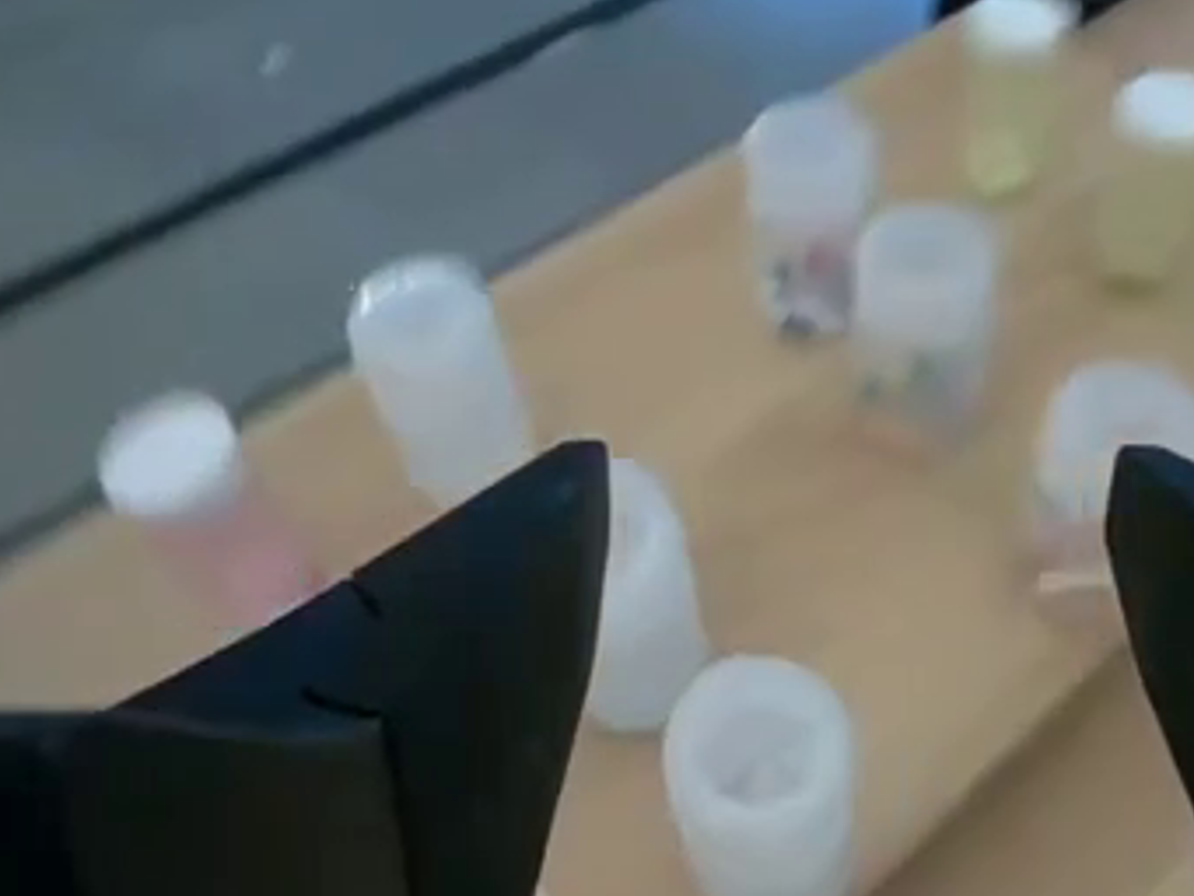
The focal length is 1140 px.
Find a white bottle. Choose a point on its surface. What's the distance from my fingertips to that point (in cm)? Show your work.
Where the fingertips would meet: at (861, 513), depth ≈ 11.0 cm
White bottle: at (754, 778), depth ≈ 19.0 cm
Forward = object depth − fingertip depth = 19.0 − 11.0 = 8.0 cm
Right of the fingertips ≈ -1.0 cm
Down from the fingertips ≈ 5.9 cm
Straight-line distance = √(forward² + right² + down²) = √(8.0² + (-1.0)² + 5.9²) = 10.0 cm
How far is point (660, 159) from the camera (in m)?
1.798
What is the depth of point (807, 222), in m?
0.289
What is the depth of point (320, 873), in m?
0.052
